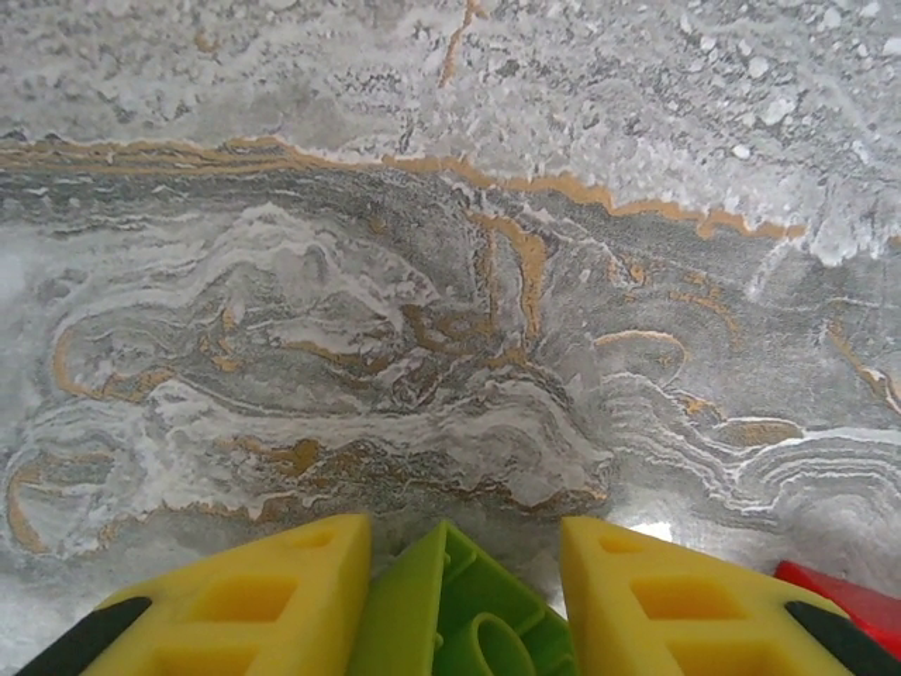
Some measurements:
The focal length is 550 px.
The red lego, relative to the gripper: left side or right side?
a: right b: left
a
